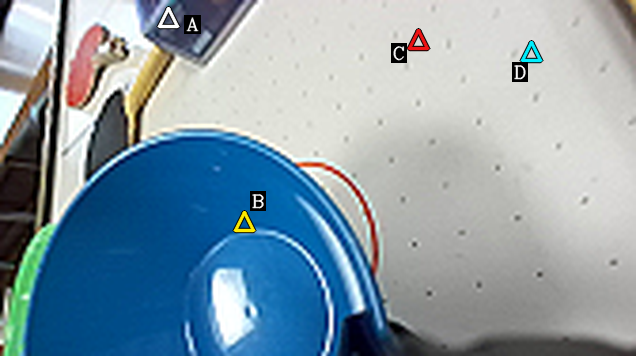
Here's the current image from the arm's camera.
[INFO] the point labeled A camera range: 276 mm
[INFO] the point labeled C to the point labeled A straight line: 204 mm
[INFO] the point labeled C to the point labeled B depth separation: 28 mm
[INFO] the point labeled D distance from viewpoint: 154 mm
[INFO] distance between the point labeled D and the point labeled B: 153 mm
